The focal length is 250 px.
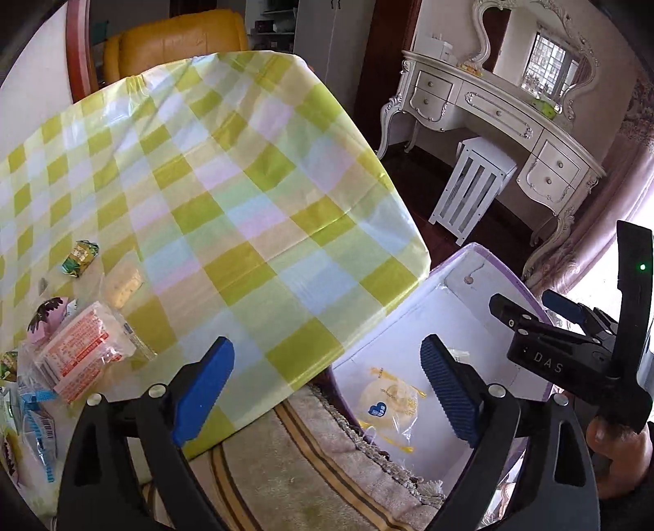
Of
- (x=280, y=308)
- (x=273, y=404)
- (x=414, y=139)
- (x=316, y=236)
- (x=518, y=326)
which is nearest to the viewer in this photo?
(x=518, y=326)

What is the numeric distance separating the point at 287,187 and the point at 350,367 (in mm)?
254

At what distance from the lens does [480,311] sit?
0.390 m

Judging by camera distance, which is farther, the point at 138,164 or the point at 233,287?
the point at 138,164

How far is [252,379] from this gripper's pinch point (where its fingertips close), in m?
0.093

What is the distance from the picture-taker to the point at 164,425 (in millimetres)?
52

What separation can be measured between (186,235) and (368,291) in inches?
8.25

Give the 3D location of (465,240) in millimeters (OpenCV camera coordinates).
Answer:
(747, -166, 1216)

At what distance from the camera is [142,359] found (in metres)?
0.169

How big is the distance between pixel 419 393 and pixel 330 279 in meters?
0.218

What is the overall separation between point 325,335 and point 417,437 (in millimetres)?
216

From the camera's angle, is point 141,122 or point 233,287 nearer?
point 233,287

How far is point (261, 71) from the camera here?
283 mm

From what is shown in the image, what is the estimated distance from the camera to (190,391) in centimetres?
7.1

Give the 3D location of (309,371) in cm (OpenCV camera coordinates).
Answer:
(-1.5, 8.1, 19.2)

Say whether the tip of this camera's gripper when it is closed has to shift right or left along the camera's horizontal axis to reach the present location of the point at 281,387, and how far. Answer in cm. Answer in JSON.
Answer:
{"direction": "left", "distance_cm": 3.7}

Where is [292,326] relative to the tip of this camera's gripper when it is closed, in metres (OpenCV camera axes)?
(-0.030, 0.013, 0.080)

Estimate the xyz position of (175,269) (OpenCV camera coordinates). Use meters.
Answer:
(-0.157, -0.002, 0.226)

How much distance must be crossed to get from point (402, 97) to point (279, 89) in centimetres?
117.8

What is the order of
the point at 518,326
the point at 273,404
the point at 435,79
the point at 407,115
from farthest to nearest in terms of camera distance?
the point at 407,115 > the point at 435,79 > the point at 273,404 > the point at 518,326

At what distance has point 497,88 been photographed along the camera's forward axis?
28.00 inches

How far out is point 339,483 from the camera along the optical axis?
0.118m

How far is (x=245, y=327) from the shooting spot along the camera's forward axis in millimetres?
204

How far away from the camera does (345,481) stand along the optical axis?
0.396 ft

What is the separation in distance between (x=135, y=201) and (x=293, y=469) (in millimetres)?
372

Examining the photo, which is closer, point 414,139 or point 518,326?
point 518,326

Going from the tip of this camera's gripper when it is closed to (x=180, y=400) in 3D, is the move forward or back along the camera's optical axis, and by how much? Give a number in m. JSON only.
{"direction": "back", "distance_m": 0.066}
